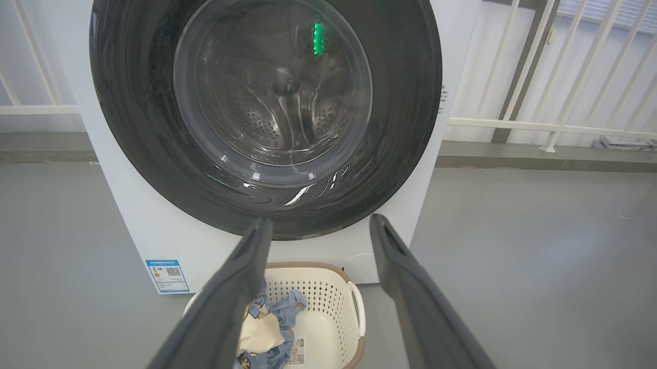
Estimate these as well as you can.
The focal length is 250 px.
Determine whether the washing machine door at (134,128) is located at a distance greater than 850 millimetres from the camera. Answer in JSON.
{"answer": false}
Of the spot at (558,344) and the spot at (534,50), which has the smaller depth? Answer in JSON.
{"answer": "spot at (558,344)"}
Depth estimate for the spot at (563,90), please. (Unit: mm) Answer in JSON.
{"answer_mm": 1190}
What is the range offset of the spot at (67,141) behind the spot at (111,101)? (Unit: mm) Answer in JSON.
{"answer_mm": 725}
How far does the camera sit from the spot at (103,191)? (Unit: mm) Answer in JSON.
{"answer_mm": 901}
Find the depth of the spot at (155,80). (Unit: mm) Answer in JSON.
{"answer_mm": 339}
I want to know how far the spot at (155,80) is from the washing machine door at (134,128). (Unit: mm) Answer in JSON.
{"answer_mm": 74}
